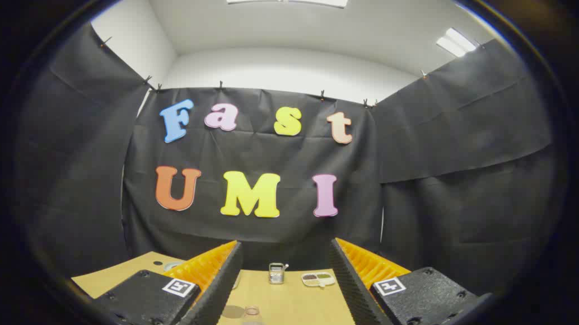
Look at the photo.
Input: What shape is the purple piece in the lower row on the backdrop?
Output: A capital letter I
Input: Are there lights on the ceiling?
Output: Yes, there are bright lights on the ceiling.
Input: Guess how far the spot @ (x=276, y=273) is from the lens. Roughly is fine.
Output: ~70 centimeters
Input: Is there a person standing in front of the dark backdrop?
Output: No, nobody is standing there.
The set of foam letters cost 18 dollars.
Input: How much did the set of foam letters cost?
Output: The set of foam letters cost 18 dollars.
